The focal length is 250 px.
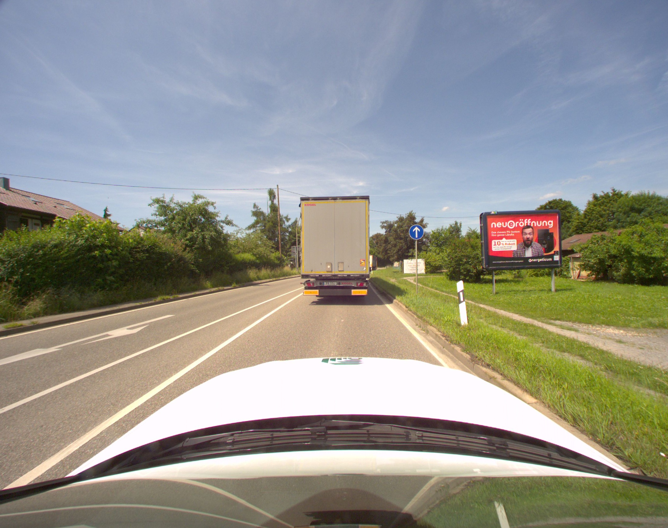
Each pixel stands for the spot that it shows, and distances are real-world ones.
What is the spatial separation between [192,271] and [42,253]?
7977mm

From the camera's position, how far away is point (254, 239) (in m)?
26.7

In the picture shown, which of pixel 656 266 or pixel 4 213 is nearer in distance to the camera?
pixel 656 266

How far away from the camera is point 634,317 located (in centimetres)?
743

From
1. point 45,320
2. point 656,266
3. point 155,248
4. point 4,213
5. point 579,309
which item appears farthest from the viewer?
point 4,213

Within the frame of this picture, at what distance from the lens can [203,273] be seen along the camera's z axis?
55.4 ft

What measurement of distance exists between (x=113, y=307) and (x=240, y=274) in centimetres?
1165

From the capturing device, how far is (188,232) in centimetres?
1550

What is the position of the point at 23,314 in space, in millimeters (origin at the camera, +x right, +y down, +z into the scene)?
(-8960, 1451, 7103)

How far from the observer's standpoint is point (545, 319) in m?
7.72

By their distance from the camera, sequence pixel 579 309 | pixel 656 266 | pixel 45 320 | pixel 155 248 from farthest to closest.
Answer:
pixel 656 266
pixel 155 248
pixel 579 309
pixel 45 320

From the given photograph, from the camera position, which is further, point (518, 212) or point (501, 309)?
point (518, 212)

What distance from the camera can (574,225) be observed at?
4073 cm

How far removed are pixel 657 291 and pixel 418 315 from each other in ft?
45.0

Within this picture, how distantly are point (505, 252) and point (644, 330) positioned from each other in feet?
20.1

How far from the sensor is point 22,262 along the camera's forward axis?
7.50m

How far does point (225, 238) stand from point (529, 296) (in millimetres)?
17629

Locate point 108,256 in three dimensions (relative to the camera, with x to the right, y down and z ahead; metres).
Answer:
(-8.79, -0.22, 9.56)

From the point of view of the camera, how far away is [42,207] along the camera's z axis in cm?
2445

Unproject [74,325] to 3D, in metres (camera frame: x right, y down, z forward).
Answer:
(-6.92, 1.63, 6.54)

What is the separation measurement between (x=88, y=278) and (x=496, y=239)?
17.5 m

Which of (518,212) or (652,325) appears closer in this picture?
(652,325)

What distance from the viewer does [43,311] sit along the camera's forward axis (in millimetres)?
7488
